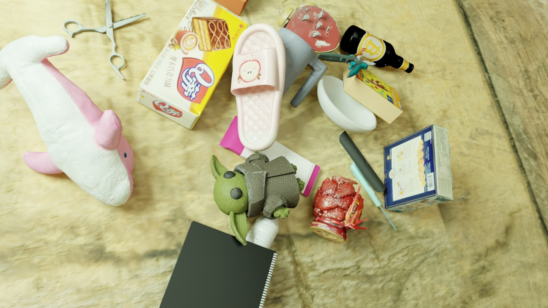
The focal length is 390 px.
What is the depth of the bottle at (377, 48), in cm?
90.5
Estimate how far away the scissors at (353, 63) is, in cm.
80.1
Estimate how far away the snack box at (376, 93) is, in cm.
84.2
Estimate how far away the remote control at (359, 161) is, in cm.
81.5
